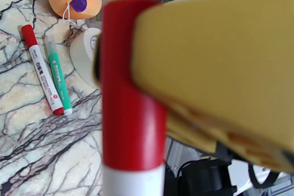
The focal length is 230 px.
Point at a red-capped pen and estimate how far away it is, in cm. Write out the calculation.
Location: (131, 146)
Opposite edges: (102, 141), (165, 141)
Span in the image = 165 - 102 = 63 px
True span ≈ 1.4 cm
Depth = focal length · true span / span in the image = 230 · 1.4 / 63 = 5.1 cm
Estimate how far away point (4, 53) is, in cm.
26.8
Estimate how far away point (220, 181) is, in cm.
31.3
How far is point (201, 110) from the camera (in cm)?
4.0
